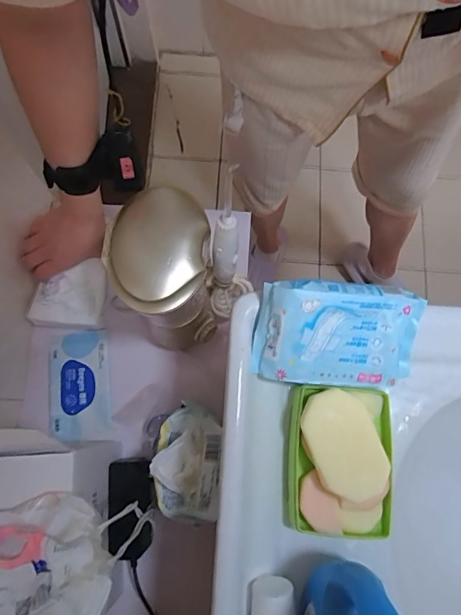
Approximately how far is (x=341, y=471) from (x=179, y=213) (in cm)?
28.1

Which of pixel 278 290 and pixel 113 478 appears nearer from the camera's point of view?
pixel 278 290

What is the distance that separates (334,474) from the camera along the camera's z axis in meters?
0.34

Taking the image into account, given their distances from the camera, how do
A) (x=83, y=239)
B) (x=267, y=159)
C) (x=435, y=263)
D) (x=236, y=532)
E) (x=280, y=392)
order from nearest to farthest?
(x=236, y=532) < (x=280, y=392) < (x=83, y=239) < (x=267, y=159) < (x=435, y=263)

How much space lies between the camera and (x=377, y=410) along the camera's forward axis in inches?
14.97

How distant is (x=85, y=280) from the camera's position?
0.54 m

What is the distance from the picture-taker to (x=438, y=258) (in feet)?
3.75

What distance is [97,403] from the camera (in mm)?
551

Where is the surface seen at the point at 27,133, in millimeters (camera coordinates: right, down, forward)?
(-248, -212, 510)

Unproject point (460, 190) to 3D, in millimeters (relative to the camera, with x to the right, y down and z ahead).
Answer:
(641, -326, 1167)

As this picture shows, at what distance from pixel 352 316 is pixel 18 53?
1.121 ft

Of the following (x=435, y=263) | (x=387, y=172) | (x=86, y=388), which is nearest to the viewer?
(x=86, y=388)

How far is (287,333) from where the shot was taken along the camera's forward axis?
355 millimetres

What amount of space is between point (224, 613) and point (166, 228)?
33.4cm

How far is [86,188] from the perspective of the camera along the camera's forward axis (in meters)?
0.43

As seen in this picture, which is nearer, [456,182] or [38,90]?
[38,90]

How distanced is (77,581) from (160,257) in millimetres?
289

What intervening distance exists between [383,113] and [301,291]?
0.34 m

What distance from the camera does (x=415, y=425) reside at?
402 millimetres

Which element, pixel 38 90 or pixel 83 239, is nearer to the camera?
pixel 38 90

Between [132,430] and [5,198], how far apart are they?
320mm

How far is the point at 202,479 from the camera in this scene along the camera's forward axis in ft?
1.51

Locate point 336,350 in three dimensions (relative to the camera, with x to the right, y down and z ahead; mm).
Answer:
(91, 37, 361)
